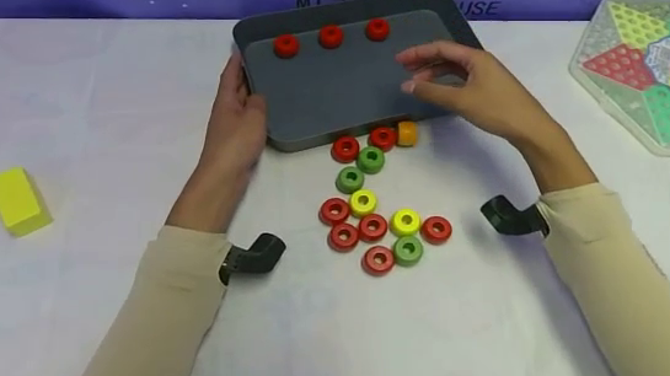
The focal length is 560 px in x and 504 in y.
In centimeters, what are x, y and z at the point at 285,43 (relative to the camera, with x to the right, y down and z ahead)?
(-5.8, -18.2, 63.4)

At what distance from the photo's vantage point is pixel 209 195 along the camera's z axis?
488 mm

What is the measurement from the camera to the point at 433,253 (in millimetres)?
554

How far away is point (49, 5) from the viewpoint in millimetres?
661

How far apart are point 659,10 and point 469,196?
0.417 metres

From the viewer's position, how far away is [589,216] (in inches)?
17.37

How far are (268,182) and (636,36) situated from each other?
0.503 meters

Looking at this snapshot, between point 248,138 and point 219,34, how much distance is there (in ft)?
0.780

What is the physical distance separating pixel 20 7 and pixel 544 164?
620 mm

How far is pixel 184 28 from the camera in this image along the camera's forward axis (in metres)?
0.676

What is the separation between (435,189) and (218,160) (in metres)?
0.223

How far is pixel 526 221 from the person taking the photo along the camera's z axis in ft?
1.581

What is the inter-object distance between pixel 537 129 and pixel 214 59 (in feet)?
1.251

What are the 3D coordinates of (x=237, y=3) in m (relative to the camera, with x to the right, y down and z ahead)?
(-0.123, -0.253, 0.682)

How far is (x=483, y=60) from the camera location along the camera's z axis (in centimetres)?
47.2

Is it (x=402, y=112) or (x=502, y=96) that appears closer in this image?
(x=502, y=96)

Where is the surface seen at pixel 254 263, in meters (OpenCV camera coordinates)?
(-0.066, 0.068, 0.503)

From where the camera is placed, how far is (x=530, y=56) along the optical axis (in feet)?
2.178

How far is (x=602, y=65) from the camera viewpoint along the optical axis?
0.646 metres
